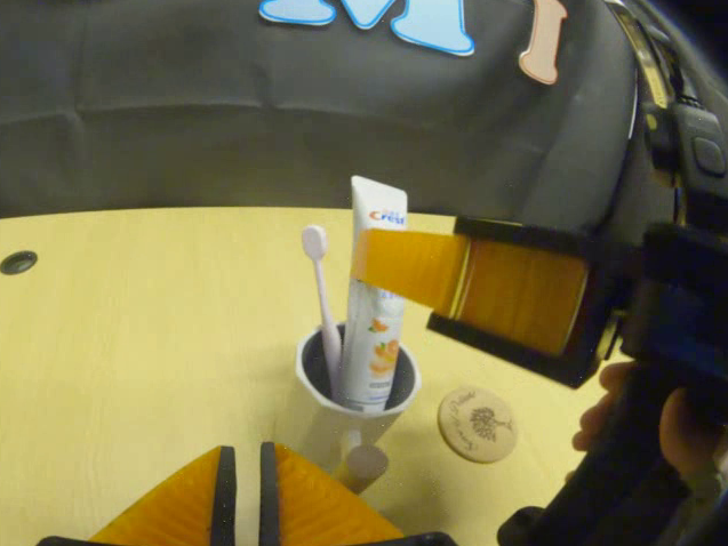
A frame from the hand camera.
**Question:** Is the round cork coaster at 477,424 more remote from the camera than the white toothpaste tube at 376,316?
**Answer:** Yep

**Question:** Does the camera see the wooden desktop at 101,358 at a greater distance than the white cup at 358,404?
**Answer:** Yep

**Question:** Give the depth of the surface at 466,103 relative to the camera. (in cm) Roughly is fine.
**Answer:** About 65cm

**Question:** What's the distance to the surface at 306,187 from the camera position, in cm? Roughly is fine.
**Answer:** About 65cm

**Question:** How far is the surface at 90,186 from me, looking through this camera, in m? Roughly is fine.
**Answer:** About 0.49m

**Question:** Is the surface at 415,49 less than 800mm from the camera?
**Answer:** Yep

